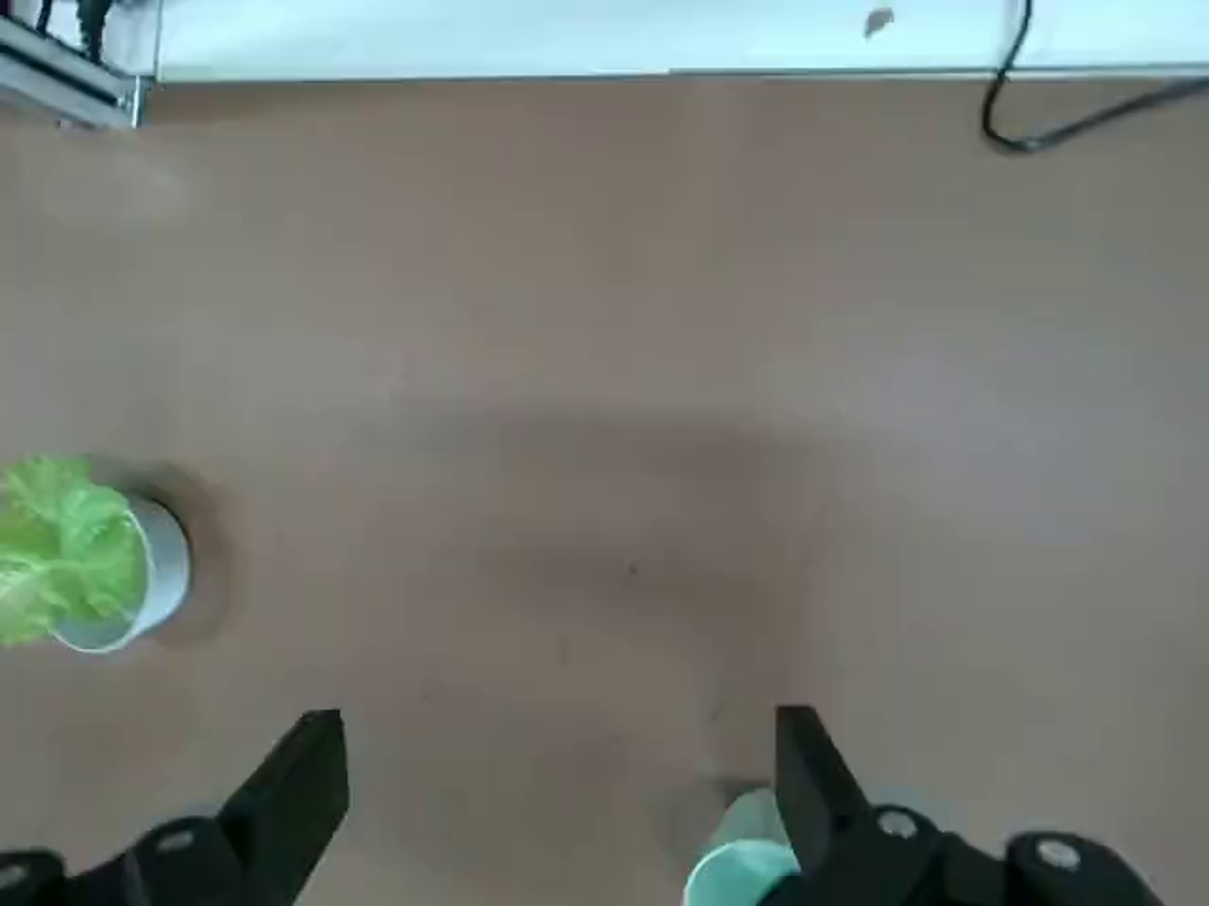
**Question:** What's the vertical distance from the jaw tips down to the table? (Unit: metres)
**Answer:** 0.297

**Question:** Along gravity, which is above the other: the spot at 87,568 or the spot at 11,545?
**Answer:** spot at 11,545

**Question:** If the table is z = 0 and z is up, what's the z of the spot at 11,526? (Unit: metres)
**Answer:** 0.067

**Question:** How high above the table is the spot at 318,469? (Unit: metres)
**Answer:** 0.000

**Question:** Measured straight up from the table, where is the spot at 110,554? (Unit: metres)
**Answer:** 0.045

